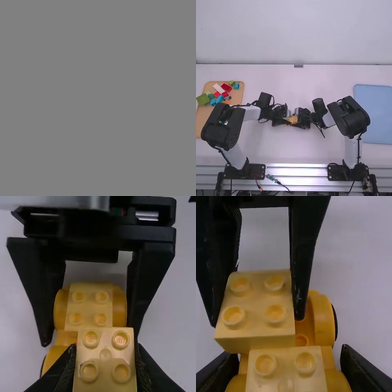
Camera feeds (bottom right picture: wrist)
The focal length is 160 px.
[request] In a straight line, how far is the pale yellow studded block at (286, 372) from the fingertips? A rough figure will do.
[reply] 31mm
